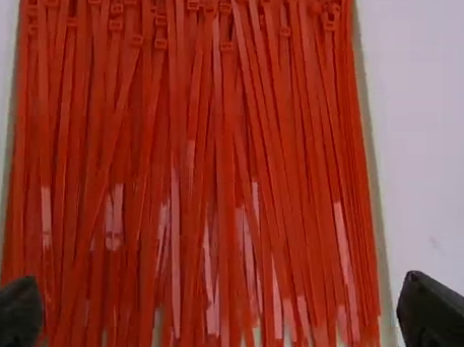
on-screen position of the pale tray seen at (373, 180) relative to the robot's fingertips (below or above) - above
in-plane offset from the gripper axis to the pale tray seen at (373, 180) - 11.5 cm right, then 7.7 cm down
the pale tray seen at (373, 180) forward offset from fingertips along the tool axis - 18.8 cm
